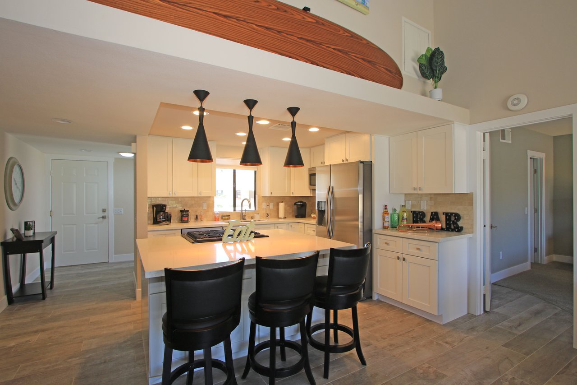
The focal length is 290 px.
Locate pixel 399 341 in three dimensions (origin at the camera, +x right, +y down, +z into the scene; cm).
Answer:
(102, 137, 265)

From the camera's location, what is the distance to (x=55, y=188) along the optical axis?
5.52 m

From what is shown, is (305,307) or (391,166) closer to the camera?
(305,307)

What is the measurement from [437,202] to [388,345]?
1.92 meters

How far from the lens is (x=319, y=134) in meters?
4.41

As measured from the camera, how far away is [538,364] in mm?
2266

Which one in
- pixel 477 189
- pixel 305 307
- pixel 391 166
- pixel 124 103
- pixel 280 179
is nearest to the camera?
pixel 305 307

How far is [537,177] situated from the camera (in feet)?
17.2

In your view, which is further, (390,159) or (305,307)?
(390,159)

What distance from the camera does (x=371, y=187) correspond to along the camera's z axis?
3.79 metres

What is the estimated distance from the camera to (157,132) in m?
4.29

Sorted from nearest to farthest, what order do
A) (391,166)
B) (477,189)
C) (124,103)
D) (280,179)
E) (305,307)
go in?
(305,307)
(124,103)
(477,189)
(391,166)
(280,179)

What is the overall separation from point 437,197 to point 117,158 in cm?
596

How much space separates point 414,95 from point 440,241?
149cm

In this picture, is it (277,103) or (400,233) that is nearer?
(277,103)

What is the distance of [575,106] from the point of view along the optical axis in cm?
252

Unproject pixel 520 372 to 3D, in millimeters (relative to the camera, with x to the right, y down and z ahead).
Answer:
(1757, 1359, 2180)

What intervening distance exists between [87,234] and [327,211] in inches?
194

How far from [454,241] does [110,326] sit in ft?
12.4

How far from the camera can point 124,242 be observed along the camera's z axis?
19.9ft

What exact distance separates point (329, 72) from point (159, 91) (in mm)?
1287

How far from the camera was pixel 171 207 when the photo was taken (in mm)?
4875

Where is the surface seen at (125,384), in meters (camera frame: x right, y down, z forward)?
(-1.18, 1.39, 2.08)
